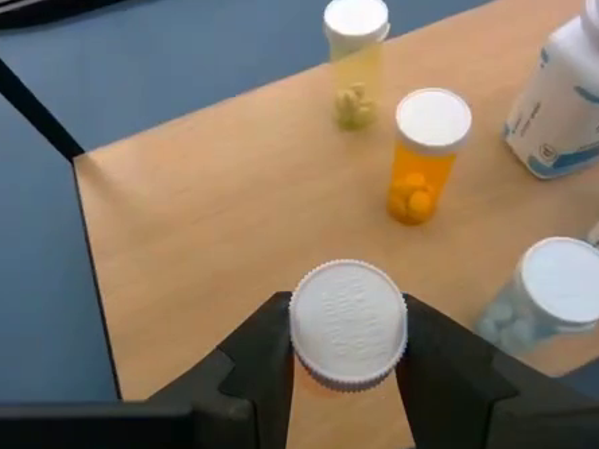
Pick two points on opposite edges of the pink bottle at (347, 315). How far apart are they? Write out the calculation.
Actual size ≈ 2.7 cm
Edge pixels: (347, 259), (347, 390)
Size in pixels = 390 − 259 = 131 px
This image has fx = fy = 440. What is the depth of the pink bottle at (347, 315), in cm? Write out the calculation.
Depth = focal length × actual size ÷ size in pixels = 440 × 2.7 ÷ 131 = 9.1 cm
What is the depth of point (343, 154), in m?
0.223
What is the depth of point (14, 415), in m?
0.035
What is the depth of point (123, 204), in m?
0.220
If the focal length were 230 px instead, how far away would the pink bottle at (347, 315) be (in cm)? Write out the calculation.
Depth = focal length × actual size ÷ size in pixels = 230 × 2.7 ÷ 131 = 4.7 cm
